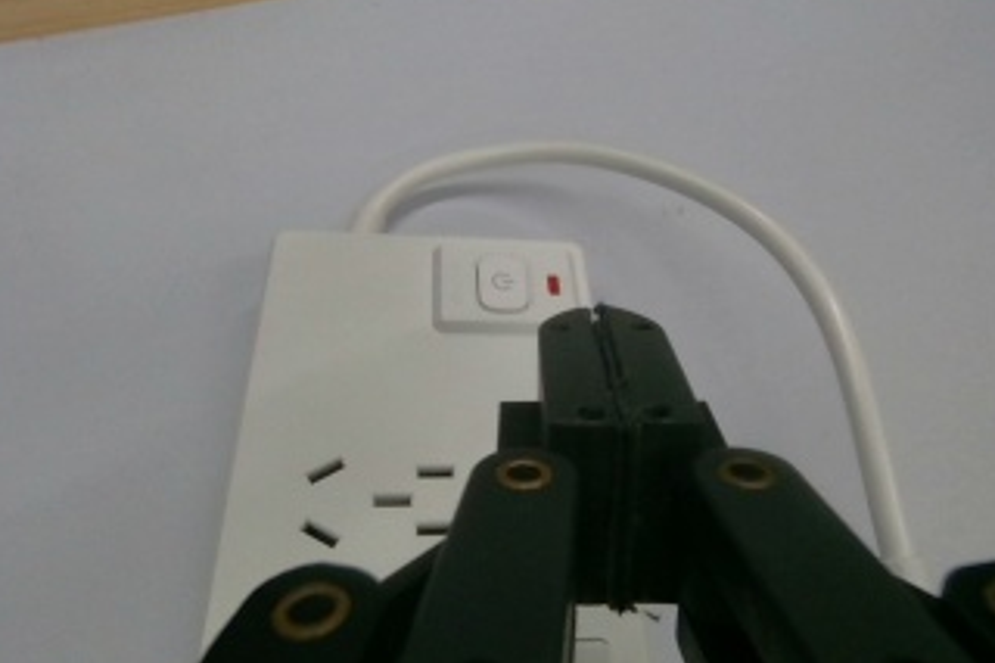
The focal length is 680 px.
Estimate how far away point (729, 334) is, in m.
0.213
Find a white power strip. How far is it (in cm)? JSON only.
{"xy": [399, 319], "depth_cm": 16.8}
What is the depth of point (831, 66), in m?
0.319
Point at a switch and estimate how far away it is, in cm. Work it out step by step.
Position in the image: (499, 272)
Opposite edges: (477, 284), (530, 284)
Apparent size = 530 - 477 = 53 px
Real size: about 1.4 cm
Depth = focal length * real size / apparent size = 680 * 1.4 / 53 = 18.0 cm
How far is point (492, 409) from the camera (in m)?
0.157
